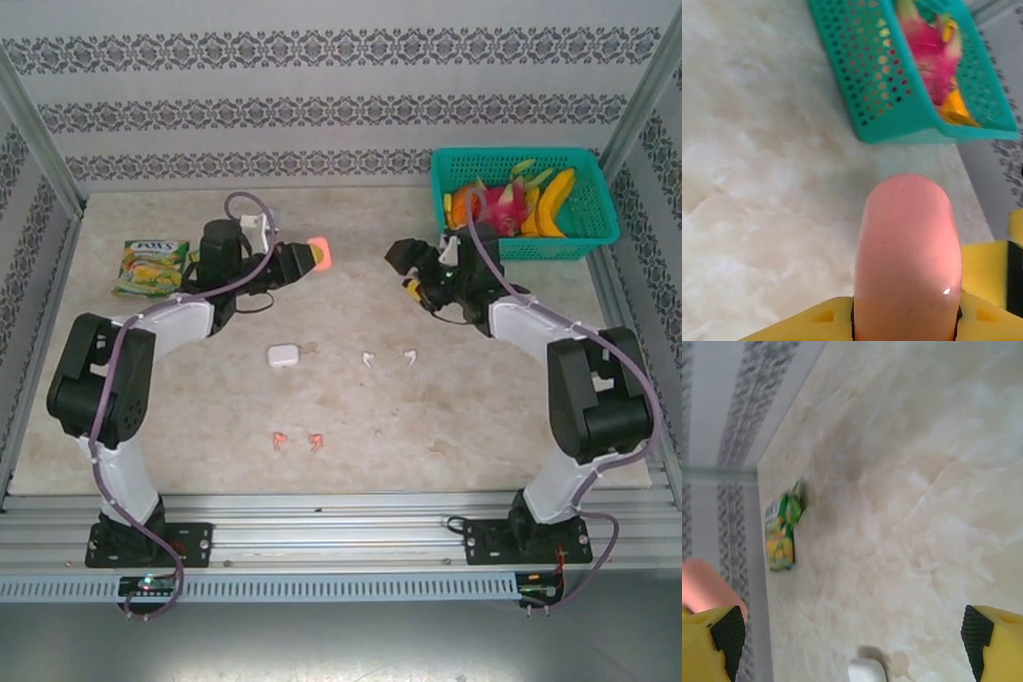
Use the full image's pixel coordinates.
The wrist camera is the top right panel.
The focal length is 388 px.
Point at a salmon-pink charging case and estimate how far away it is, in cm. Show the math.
Pixel: (906, 255)
Endpoints: (854, 292), (960, 292)
Size in pixels = 960 - 854 = 106 px
Physical size ~ 2.0 cm
Distance from the camera = focal length * physical size / size in pixels = 388 * 2.0 / 106 = 7.3 cm
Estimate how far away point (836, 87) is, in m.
0.428
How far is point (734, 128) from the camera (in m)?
0.292
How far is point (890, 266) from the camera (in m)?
0.069
